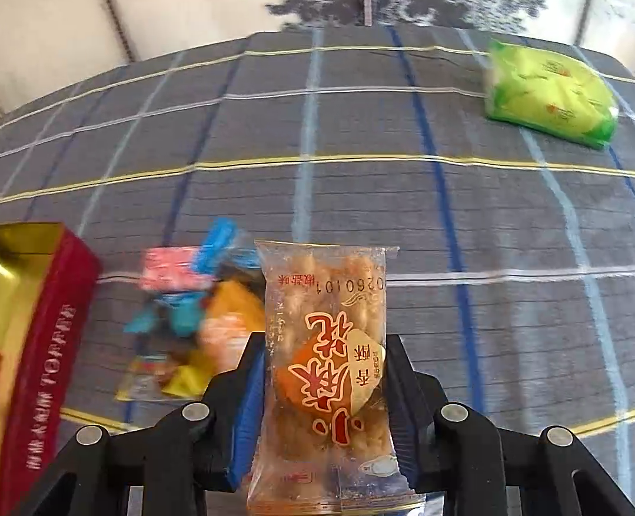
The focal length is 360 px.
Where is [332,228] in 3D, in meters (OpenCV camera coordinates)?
(0.010, -0.020, 0.250)

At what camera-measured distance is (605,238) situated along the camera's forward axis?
22.0 cm

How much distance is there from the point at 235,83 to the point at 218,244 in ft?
0.800

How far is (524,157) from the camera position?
10.65 inches

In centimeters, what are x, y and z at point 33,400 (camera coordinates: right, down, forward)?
(-18.2, 9.2, 16.6)

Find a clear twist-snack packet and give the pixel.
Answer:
(325,369)

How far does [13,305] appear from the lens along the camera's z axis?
243mm

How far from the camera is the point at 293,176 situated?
11.05 inches

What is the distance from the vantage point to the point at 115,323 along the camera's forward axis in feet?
0.740

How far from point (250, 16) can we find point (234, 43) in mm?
172

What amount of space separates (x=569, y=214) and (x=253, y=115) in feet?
0.984

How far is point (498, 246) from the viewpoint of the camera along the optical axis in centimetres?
22.8

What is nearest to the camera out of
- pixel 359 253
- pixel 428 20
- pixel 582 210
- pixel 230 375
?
pixel 230 375

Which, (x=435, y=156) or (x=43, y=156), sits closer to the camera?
(x=435, y=156)

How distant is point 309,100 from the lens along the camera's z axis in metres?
0.337

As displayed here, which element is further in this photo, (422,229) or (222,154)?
(222,154)

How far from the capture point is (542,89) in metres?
0.255

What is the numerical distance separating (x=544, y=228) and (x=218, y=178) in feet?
0.862
